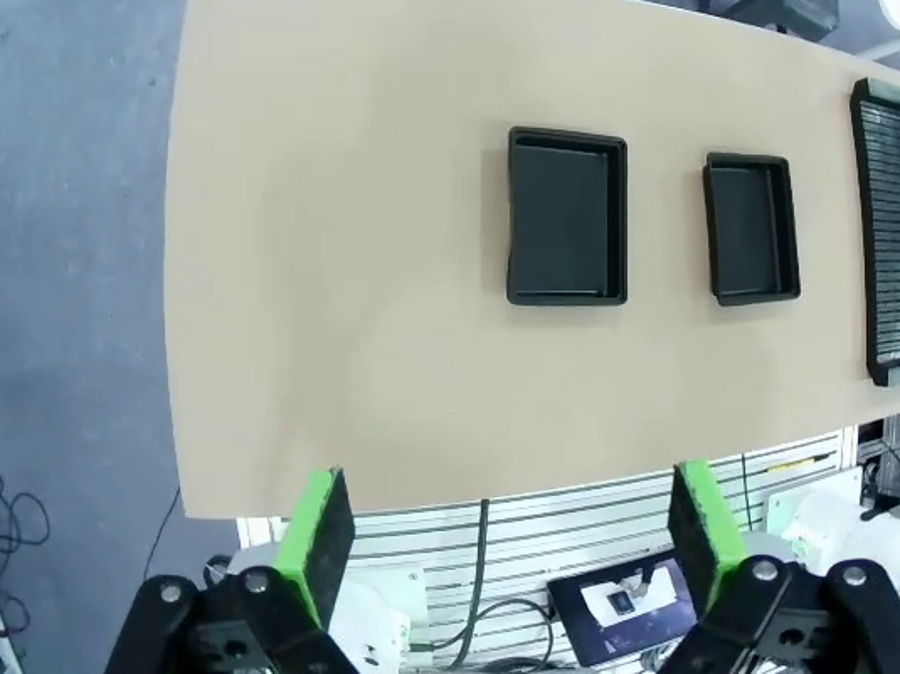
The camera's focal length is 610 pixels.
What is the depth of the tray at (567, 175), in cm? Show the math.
True size: about 12.9 cm
Edges: (512, 215), (626, 215)
Apparent size = 626 - 512 = 114 px
Depth = focal length * true size / apparent size = 610 * 12.9 / 114 = 69.0 cm
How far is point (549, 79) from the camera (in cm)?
67.0
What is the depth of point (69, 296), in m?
1.23
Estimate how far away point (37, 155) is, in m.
1.19
